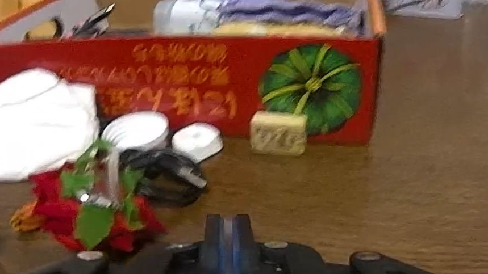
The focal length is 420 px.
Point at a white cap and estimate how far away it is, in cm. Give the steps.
Position in the image: (138, 130)
Edge pixels: (101, 136), (168, 127)
Apparent span = √((168 - 101)² + (136 - 127)²) = 68 px
True span ≈ 4.4 cm
Distance from the camera = focal length · true span / apparent span = 420 · 4.4 / 68 = 27.2 cm
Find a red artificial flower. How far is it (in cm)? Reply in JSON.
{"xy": [101, 215], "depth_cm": 16.8}
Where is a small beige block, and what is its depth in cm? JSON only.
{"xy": [278, 134], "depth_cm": 24.6}
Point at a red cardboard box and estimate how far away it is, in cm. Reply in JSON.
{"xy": [169, 79], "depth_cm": 26.0}
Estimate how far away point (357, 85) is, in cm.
23.0
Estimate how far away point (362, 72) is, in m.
0.225
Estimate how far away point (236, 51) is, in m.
0.238
